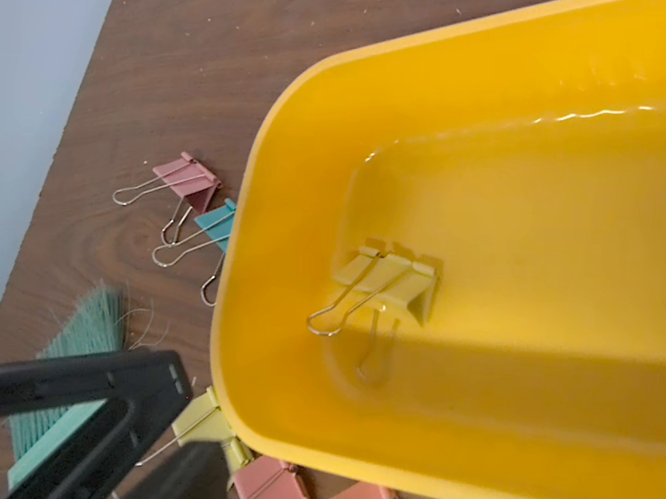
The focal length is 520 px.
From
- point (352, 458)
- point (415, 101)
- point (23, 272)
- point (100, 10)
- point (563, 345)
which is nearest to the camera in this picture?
point (352, 458)

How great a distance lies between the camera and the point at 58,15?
599 millimetres

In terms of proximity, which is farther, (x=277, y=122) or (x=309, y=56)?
(x=309, y=56)

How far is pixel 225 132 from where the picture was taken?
420 millimetres

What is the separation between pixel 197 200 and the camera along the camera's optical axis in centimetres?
41.3

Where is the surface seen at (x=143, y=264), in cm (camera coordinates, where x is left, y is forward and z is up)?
(13.7, 43.8, -0.7)

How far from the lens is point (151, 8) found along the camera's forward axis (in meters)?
0.561

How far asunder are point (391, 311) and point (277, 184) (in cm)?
8.5

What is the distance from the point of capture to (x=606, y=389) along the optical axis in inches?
8.01

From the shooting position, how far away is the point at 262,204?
27.7 centimetres

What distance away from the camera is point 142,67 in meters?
0.538

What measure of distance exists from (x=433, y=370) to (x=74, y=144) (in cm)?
46.5

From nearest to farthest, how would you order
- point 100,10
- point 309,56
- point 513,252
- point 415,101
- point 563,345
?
point 563,345
point 513,252
point 415,101
point 309,56
point 100,10

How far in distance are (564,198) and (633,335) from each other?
0.212ft

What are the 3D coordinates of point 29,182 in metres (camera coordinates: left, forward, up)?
(0.295, 0.592, 0.068)

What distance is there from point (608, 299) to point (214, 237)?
0.864ft

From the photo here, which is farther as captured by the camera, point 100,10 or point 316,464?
point 100,10

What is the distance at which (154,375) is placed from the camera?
173 mm

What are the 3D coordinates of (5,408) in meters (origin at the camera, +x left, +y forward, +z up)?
(0.080, 0.159, -0.036)

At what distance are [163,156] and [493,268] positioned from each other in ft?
1.040

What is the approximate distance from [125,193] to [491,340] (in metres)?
0.357

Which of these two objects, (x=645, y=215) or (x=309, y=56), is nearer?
(x=645, y=215)

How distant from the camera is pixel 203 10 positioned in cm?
49.7
